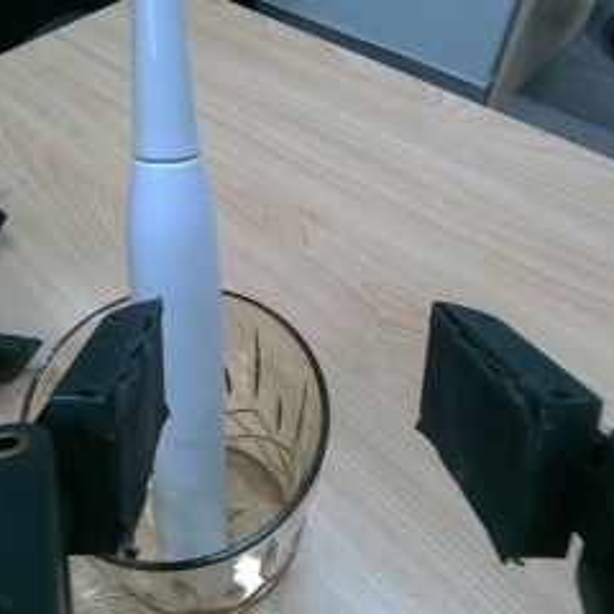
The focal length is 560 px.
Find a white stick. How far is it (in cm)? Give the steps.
Pixel: (175, 267)
Edges: (132, 281), (219, 277)
Apparent size = √((219 - 132)² + (281 - 277)²) = 87 px
Real size ≈ 2.2 cm
Distance = focal length × real size / apparent size = 560 × 2.2 / 87 = 14.2 cm
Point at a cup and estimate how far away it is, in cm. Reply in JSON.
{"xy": [277, 390], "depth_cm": 17.9}
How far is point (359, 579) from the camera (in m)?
0.206
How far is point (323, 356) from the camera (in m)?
0.266
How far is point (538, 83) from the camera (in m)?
1.449
